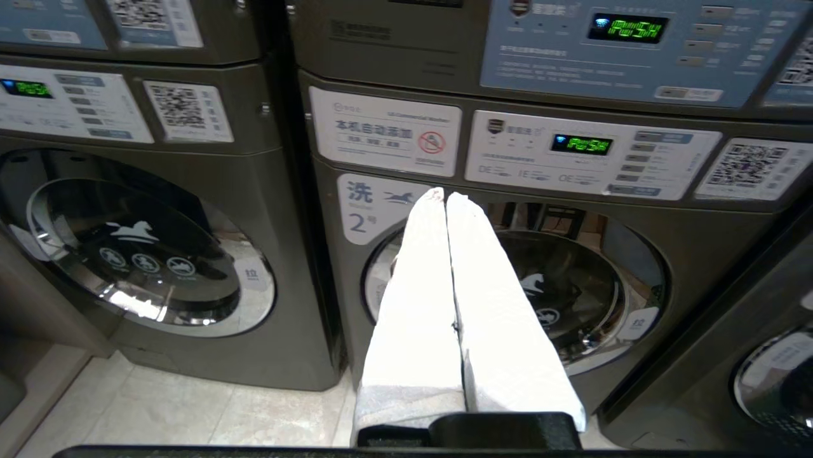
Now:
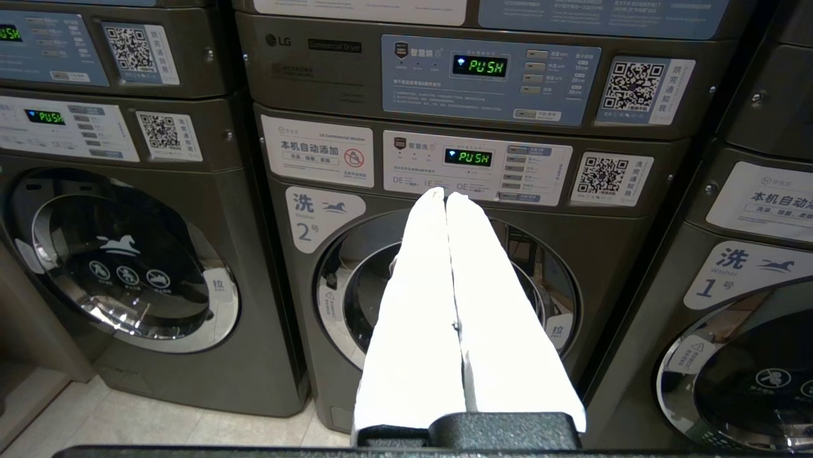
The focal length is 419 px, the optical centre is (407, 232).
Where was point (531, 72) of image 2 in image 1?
[699, 37]
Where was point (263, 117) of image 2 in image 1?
[313, 89]
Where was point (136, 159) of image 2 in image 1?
[149, 140]
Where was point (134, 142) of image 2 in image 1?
[145, 119]
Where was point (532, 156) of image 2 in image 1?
[665, 144]
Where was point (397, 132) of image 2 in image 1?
[494, 113]
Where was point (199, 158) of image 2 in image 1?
[229, 138]
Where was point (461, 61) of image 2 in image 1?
[602, 21]
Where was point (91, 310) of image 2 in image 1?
[111, 296]
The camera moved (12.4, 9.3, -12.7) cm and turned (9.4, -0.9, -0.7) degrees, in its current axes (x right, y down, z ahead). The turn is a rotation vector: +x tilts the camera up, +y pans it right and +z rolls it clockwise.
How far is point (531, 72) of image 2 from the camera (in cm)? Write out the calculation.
In image 1: (699, 37)
Lens distortion: small
Without the rotation = (699, 37) rotated by (-9.4, 0.9, 0.7) degrees = (693, 117)
Disparity in x = 693 - 531 = 162 px
Pixels from centre = 693 - 407 = 286 px
Depth = (focal length · move right - pixels from centre · move ahead) / disparity = (419 · 12.4 - 286 · (-12.7)) / 162 = (5195.6 - (-3632.2)) / 162 = 8827.8 / 162 = 54.5 cm
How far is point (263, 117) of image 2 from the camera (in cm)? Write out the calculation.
In image 1: (313, 89)
Lens distortion: small
Without the rotation = (313, 89) rotated by (-9.4, 0.9, 0.7) degrees = (325, 162)
Disparity in x = 325 - 263 = 62 px
Pixels from centre = 325 - 407 = -82 px
Depth = (focal length · move right - pixels from centre · move ahead) / disparity = (419 · 12.4 - (-82) · (-12.7)) / 62 = (5195.6 - 1041.4) / 62 = 4154.2 / 62 = 67.0 cm
